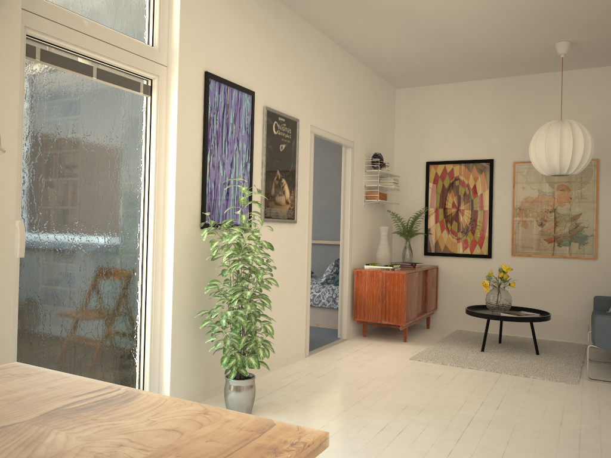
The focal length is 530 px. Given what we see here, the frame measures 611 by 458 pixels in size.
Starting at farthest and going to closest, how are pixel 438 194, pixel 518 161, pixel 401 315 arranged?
1. pixel 438 194
2. pixel 518 161
3. pixel 401 315

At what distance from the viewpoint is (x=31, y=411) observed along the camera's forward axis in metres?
1.00

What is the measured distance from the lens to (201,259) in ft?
11.0

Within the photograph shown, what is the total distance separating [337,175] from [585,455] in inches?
187

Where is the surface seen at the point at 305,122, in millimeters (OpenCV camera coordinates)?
(-3, -881, 4540)

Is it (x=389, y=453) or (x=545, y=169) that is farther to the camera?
(x=545, y=169)

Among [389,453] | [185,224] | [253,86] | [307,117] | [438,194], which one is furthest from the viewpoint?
[438,194]

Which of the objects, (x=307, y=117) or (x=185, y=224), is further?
(x=307, y=117)

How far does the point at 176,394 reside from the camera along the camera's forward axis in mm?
3181

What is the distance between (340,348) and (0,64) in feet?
12.2

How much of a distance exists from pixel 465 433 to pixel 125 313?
2018 mm

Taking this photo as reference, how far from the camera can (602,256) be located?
5.51 metres

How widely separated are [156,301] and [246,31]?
198 cm

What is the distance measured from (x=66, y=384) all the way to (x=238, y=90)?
9.15ft

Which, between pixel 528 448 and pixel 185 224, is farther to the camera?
pixel 185 224

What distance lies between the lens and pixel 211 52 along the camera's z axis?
341 cm

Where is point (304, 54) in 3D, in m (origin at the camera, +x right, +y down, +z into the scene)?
(-0.01, -1.45, 4.50)

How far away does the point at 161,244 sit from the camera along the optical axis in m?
3.16

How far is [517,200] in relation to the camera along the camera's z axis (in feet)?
19.4

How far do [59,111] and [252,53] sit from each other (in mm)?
1641

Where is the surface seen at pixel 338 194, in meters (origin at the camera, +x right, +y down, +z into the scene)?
(0.43, -0.40, 6.96)

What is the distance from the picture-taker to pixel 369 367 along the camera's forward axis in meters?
4.35

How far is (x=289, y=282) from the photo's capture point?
171 inches
